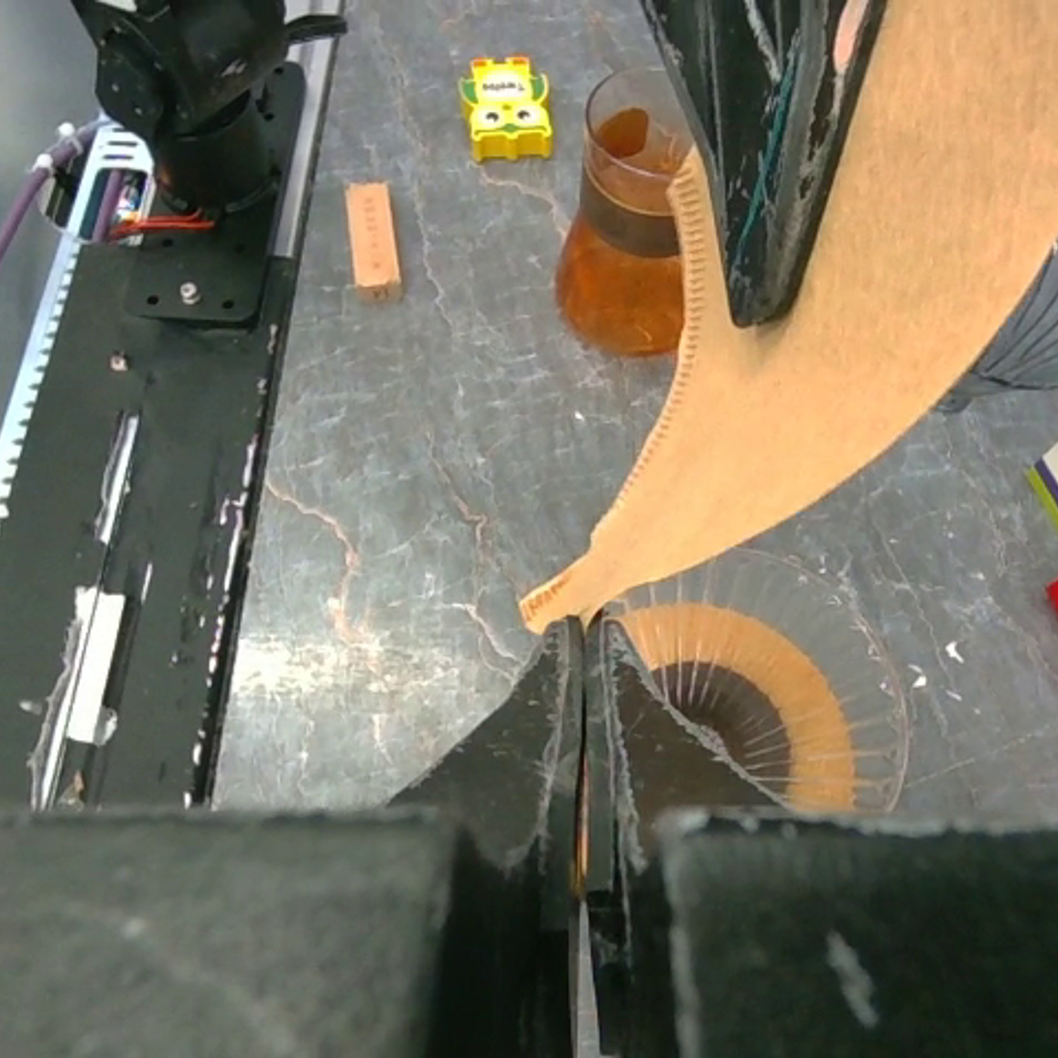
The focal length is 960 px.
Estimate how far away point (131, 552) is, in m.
0.462
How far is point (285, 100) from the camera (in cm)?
57.7
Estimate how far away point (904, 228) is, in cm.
12.2
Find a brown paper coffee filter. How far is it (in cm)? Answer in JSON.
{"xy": [988, 100], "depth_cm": 10.8}
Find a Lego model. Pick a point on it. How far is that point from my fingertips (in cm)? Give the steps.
Where the fingertips would meet: at (587, 639), depth: about 15.0 cm
Lego model: at (508, 89), depth: about 58.8 cm
Ahead = object depth - fingertip depth = 58.8 - 15.0 = 43.8 cm
Right of the fingertips: about -5.4 cm
Down from the fingertips: about -29.1 cm
Total distance = sqrt(ahead^2 + right^2 + down^2) = sqrt(43.8^2 + (-5.4)^2 + (-29.1)^2) = 52.9 cm
